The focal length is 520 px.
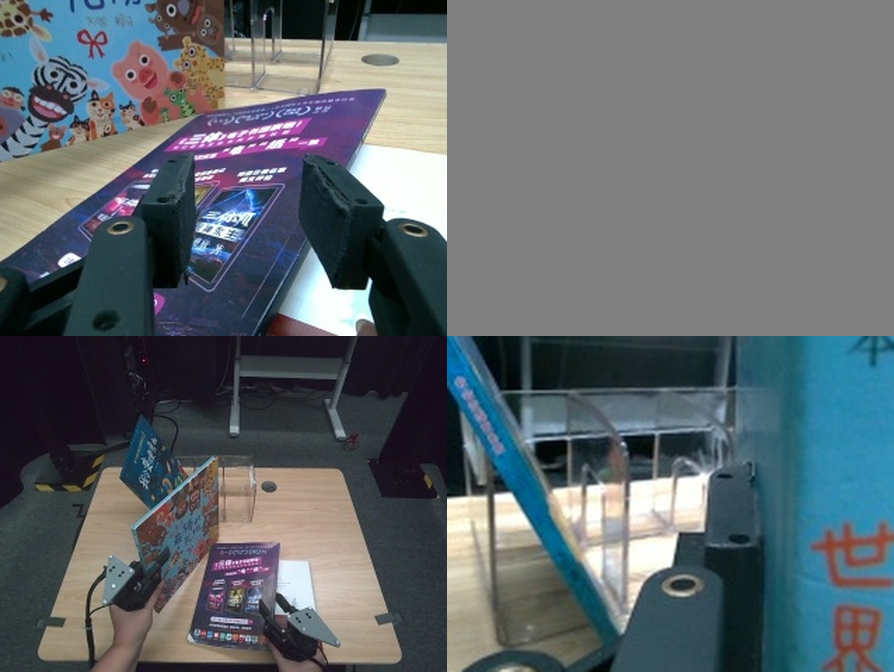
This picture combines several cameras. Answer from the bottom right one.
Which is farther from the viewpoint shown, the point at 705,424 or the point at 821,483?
the point at 705,424

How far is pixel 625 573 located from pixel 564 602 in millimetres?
53

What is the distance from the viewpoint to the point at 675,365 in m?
2.05

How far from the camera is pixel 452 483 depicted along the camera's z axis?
1.76m

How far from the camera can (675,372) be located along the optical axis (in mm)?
2065

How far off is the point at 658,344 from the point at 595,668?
2.03 metres

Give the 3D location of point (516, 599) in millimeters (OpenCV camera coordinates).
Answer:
(-103, 65, 368)

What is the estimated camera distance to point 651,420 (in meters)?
0.44

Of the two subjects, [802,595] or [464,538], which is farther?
[464,538]

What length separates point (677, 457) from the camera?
44.7 centimetres

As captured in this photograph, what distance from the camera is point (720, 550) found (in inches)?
3.31

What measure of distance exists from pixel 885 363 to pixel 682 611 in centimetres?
4.2

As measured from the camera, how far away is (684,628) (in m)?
0.07

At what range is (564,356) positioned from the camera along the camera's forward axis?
193.3 cm

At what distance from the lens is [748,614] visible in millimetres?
83

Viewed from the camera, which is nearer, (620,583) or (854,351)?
(854,351)

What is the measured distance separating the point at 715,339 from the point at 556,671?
82.84 inches

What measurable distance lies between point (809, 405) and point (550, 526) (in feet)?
0.57

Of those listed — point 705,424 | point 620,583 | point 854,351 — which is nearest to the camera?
point 854,351

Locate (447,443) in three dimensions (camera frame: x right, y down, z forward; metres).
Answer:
(-0.694, -0.193, 1.695)

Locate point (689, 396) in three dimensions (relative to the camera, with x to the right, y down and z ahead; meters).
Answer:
(0.018, -0.094, 0.447)

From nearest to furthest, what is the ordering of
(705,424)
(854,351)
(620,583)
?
(854,351), (620,583), (705,424)
